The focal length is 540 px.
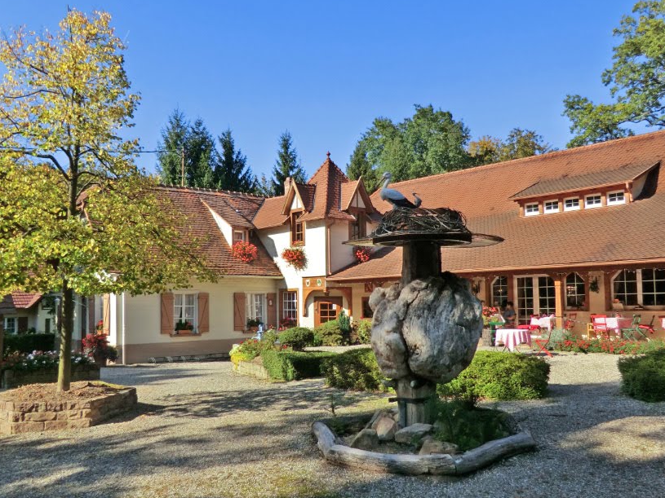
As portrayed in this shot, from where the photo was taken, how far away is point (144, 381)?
45.0ft

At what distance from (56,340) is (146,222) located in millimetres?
15092

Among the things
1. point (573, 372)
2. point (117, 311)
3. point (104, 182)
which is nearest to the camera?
point (104, 182)

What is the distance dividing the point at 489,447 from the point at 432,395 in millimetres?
933

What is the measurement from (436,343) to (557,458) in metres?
1.78

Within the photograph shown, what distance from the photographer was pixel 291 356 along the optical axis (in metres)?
12.8

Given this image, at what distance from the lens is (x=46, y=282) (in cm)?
818

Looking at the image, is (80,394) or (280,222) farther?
(280,222)

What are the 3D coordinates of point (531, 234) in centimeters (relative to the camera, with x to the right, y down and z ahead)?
(660, -48, 1792)

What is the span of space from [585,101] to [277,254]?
1858 centimetres

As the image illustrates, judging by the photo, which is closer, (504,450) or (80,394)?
(504,450)

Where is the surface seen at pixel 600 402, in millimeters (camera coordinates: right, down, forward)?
(4232, 2418, 8420)

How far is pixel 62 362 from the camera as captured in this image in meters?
8.83

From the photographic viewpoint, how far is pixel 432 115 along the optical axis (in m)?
37.0

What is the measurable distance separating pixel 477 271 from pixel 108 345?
12.3 meters

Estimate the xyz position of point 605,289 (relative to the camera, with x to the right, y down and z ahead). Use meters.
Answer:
(8.41, 1.26, 16.59)

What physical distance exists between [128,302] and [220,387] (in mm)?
7481

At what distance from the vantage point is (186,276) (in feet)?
34.1

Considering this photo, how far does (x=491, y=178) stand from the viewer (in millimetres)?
22806

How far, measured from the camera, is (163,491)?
210 inches

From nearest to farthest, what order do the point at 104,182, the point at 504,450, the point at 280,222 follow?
the point at 504,450 < the point at 104,182 < the point at 280,222

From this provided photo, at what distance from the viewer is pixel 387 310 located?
634cm
